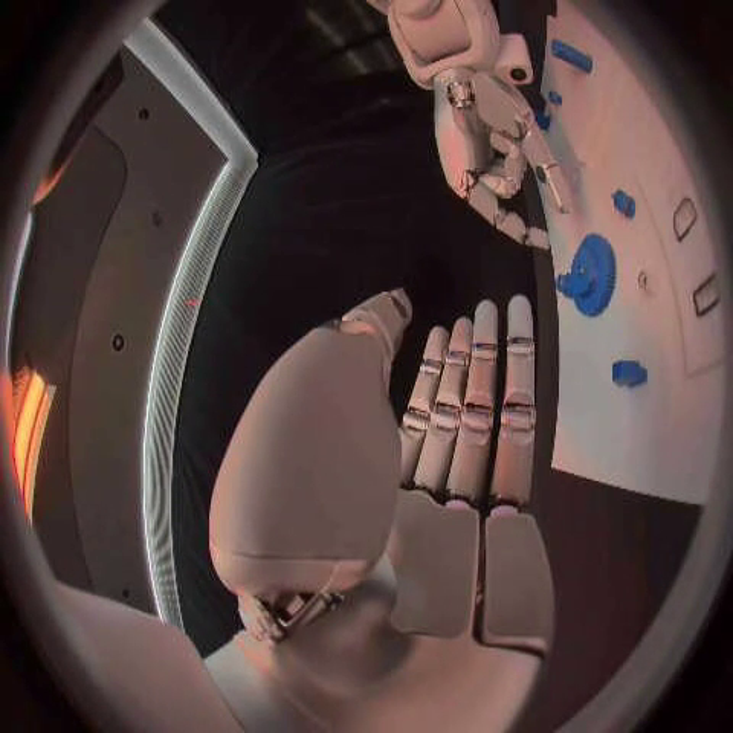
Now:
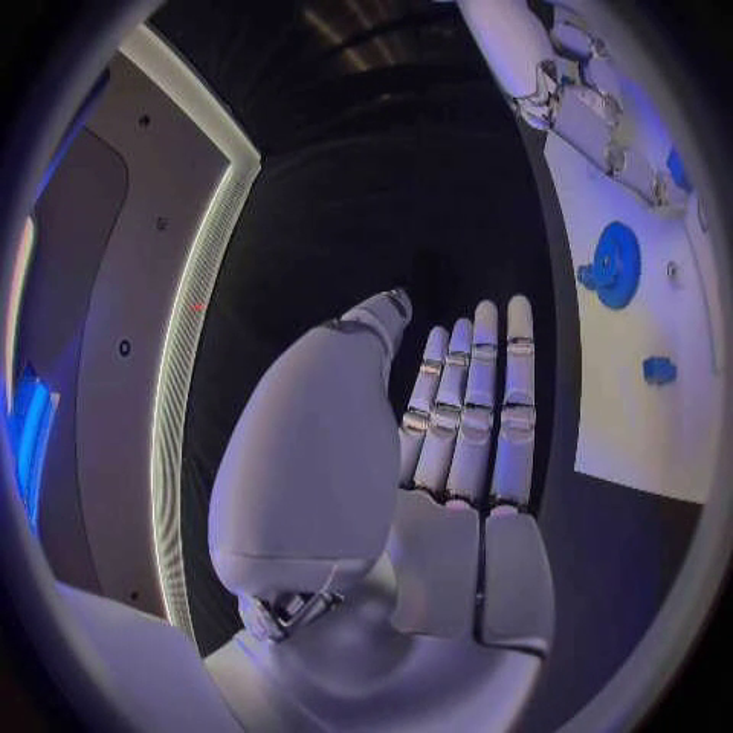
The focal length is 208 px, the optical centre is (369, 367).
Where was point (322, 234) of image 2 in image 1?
[318, 236]
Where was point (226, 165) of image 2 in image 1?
[223, 163]
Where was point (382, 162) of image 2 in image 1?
[378, 167]
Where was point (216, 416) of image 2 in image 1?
[208, 413]
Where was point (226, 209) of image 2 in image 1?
[223, 207]
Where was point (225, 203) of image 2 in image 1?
[221, 201]
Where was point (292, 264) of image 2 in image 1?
[287, 265]
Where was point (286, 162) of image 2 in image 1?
[283, 162]
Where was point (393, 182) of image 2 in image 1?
[388, 187]
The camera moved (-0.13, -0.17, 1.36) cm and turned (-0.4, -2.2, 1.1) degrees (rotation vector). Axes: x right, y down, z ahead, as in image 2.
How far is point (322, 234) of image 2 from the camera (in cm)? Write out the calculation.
Match in image 1: (318, 236)
Lens distortion: too large to triangulate
Estimated depth ≈ 74.0 cm
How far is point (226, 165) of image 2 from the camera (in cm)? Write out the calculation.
Match in image 1: (223, 163)
Lens distortion: too large to triangulate
Estimated depth ≈ 94.4 cm
